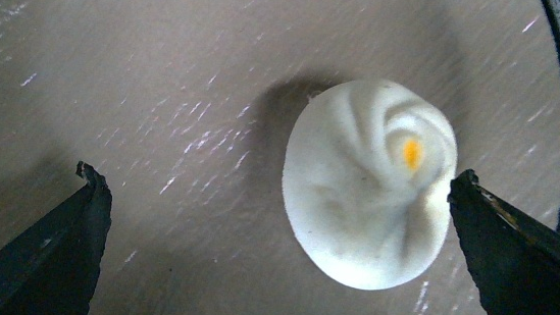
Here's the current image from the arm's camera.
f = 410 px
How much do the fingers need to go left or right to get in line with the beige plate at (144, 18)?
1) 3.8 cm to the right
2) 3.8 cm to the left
2
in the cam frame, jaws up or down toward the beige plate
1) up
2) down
1
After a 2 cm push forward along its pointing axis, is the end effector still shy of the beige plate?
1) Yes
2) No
1
